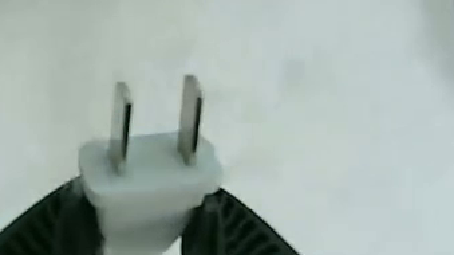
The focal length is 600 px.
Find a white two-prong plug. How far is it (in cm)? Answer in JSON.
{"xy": [145, 183], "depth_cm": 12.3}
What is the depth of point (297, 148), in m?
0.217
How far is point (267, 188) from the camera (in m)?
0.216
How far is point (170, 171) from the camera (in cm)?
12.6
